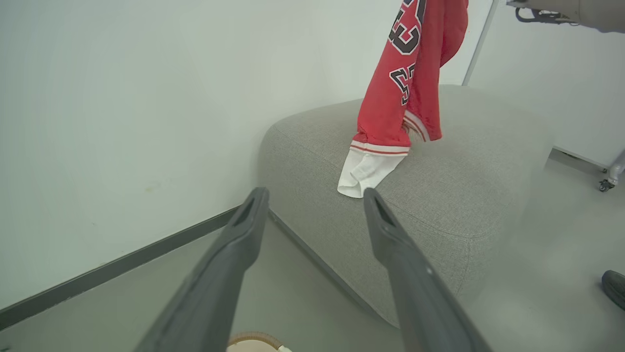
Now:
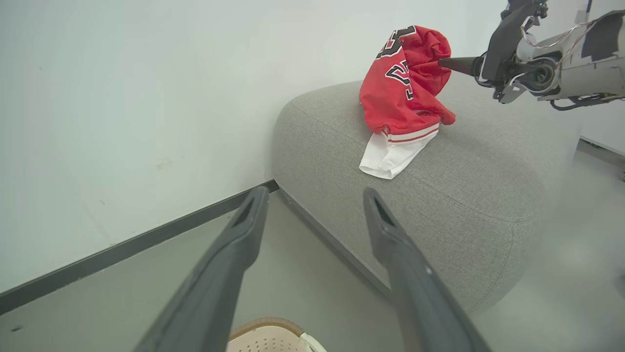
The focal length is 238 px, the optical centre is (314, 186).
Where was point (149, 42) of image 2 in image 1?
[139, 77]
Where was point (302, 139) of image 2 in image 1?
[284, 161]
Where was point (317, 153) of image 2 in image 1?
[297, 175]
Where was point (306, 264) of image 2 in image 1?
[290, 279]
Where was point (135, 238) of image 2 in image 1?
[123, 258]
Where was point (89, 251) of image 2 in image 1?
[78, 270]
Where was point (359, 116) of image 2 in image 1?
[335, 140]
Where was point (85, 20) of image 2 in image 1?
[80, 59]
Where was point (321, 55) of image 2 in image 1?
[303, 82]
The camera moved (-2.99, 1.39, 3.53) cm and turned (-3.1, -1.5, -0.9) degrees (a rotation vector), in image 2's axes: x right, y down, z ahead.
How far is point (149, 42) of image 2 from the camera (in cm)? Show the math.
Same point in image 1: (139, 77)
Lens distortion: too large to triangulate
Depth ~ 39.0 cm
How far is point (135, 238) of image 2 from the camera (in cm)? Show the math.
Same point in image 1: (123, 258)
Lens distortion: too large to triangulate
Depth ~ 56.2 cm
